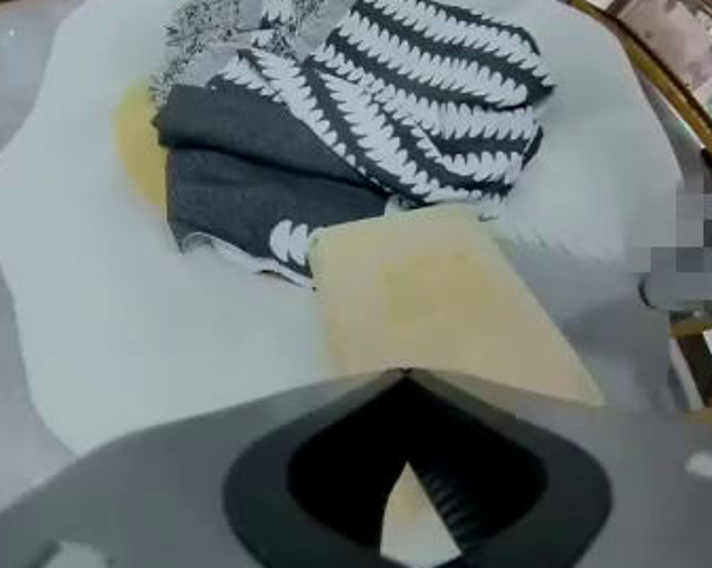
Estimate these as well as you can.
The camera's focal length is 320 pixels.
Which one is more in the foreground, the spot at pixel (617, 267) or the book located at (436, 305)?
the book located at (436, 305)
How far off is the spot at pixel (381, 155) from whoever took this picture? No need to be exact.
about 33 centimetres
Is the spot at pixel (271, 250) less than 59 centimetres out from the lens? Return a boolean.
true
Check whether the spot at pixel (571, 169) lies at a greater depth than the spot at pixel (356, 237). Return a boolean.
true
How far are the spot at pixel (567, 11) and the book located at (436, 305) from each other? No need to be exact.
about 53 centimetres
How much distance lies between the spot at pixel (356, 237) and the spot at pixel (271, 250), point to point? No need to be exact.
about 8 centimetres
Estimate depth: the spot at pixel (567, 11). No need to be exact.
about 32 centimetres
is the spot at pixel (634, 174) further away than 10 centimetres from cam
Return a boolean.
true
